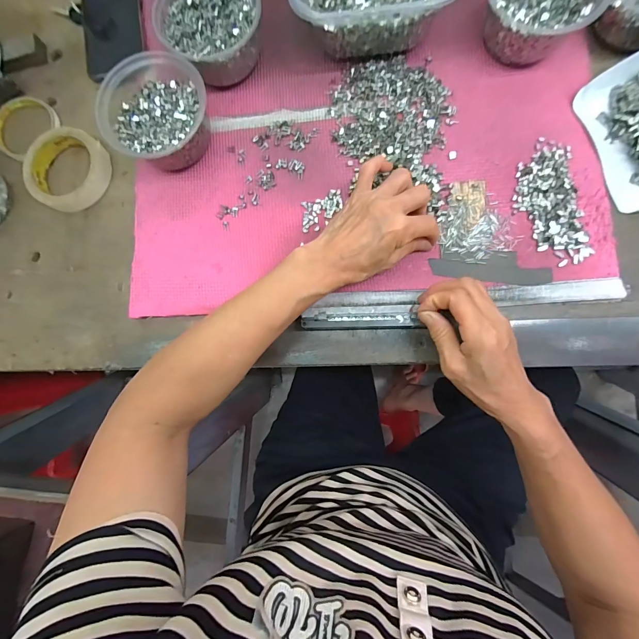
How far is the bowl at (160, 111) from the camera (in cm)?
37.1
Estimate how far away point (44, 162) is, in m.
0.395
